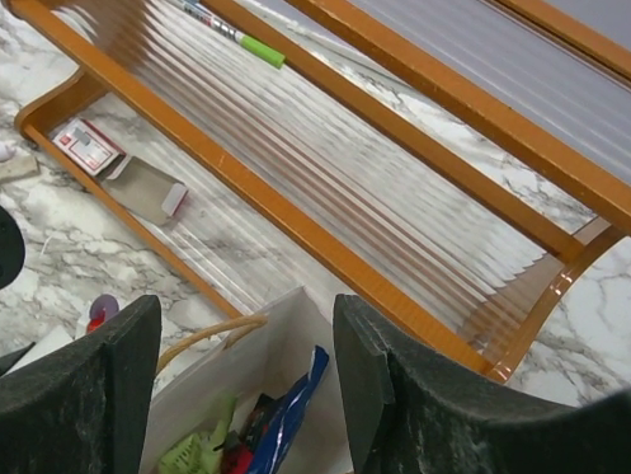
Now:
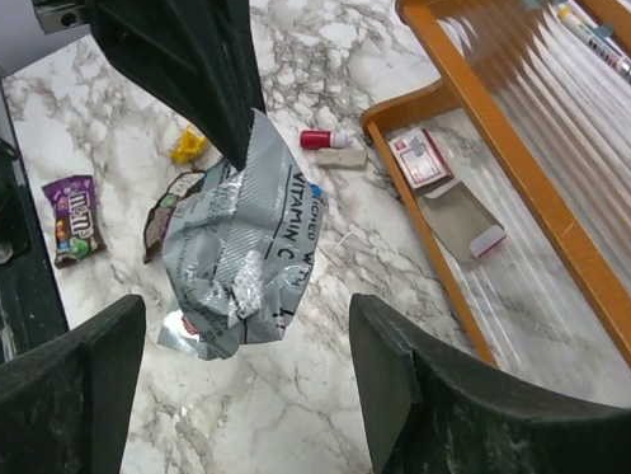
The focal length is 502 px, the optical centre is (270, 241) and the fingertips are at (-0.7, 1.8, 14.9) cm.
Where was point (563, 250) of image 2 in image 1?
[238, 188]
